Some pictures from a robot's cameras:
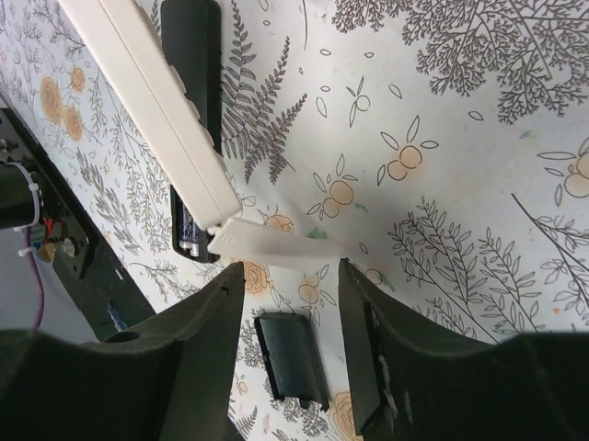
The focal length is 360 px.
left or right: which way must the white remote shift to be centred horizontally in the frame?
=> right
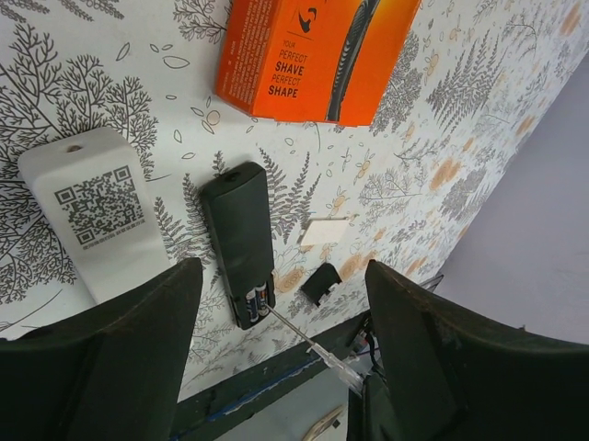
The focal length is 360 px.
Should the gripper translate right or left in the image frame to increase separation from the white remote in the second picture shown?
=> right
